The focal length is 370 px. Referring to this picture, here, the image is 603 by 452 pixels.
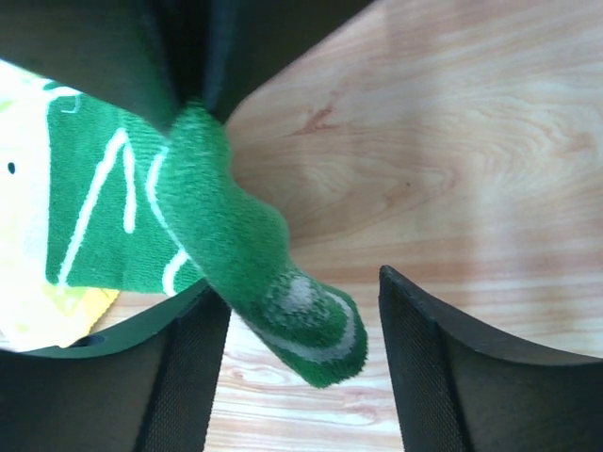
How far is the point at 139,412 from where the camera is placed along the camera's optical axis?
0.223 ft

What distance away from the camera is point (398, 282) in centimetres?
12.4

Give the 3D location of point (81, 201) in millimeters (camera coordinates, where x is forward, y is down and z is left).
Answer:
(215, -16, 134)

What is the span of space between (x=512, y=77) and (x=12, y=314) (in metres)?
0.349

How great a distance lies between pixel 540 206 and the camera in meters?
0.147

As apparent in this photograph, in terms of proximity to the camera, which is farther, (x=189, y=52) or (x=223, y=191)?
(x=223, y=191)

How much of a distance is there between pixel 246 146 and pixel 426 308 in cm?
13.2

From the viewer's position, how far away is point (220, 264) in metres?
0.087

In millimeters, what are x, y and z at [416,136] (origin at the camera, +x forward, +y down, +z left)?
(163, -41, -49)

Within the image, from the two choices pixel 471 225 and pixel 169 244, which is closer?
pixel 471 225

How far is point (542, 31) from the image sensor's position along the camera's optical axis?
144mm

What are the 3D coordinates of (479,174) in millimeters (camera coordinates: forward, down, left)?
(155, -23, -73)

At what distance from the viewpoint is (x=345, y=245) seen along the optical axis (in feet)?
0.585

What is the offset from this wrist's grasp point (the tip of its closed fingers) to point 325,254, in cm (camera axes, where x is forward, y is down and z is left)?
(3.3, -0.8, -1.0)

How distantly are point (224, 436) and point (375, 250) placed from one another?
14.1cm

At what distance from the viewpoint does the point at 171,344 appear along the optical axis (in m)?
0.083

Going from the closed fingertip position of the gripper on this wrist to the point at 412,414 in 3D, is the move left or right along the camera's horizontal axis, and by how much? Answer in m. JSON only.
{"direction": "right", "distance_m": 0.030}

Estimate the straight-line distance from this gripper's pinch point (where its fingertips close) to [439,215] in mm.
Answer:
66

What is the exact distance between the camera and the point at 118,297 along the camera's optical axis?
235 millimetres

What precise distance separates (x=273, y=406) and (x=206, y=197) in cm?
15.5

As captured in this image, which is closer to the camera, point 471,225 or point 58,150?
point 471,225

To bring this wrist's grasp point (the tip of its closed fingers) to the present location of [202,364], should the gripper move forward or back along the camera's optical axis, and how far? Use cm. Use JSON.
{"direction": "back", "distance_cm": 4.2}

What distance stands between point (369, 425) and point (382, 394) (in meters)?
0.018

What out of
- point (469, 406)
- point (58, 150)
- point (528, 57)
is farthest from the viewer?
point (58, 150)

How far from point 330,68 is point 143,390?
15.8cm

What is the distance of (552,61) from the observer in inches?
5.63

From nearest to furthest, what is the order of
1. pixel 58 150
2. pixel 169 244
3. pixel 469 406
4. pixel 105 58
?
pixel 105 58
pixel 469 406
pixel 169 244
pixel 58 150
